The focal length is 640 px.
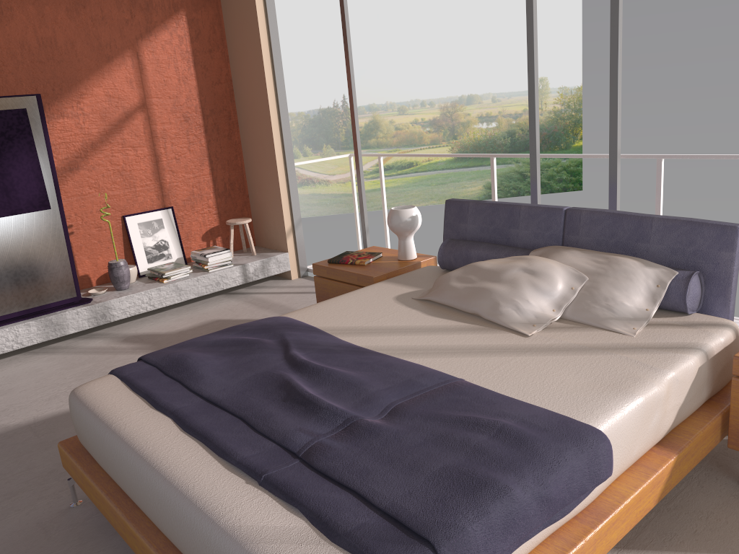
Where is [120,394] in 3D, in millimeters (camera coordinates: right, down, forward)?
(-990, 466, 2541)

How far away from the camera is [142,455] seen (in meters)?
2.08

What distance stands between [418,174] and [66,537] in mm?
20920

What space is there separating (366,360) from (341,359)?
0.33 feet

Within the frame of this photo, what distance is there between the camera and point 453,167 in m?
22.7

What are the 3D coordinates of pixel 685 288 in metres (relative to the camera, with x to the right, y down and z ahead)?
(1.35, 0.05, 2.74)

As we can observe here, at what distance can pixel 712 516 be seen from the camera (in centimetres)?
237

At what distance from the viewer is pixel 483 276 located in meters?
3.10

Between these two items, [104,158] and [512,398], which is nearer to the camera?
[512,398]

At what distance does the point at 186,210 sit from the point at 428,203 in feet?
57.9

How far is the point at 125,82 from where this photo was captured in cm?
541

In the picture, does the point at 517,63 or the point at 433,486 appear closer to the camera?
the point at 433,486

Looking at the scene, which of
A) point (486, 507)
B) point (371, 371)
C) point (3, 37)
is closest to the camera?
point (486, 507)

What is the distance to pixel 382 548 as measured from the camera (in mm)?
1508

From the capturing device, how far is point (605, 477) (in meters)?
1.91

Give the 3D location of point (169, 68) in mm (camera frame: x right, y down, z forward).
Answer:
(-1757, -1840, 5636)

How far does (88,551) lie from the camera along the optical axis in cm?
251

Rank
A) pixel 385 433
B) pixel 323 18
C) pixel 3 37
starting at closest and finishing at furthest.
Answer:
1. pixel 385 433
2. pixel 3 37
3. pixel 323 18

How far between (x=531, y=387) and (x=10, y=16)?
4741 millimetres

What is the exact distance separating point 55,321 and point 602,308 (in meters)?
3.89

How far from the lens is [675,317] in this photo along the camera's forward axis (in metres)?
2.77

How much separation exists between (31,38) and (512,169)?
19591 millimetres

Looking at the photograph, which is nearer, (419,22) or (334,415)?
(334,415)
